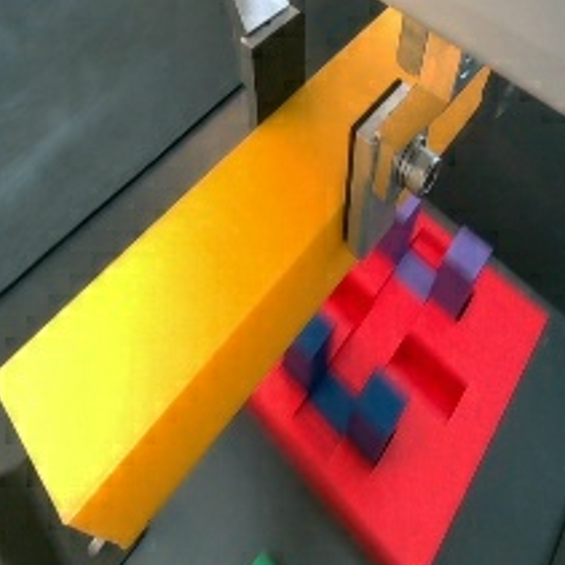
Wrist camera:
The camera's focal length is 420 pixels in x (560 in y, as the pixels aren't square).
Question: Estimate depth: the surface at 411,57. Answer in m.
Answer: 0.122 m.

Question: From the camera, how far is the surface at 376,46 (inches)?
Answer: 6.4 in.

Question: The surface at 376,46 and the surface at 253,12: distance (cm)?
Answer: 5.5 cm.

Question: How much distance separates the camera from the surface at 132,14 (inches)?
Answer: 20.7 in.

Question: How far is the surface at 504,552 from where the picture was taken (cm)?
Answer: 36.1 cm.

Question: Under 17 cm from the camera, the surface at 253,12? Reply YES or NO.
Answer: YES.

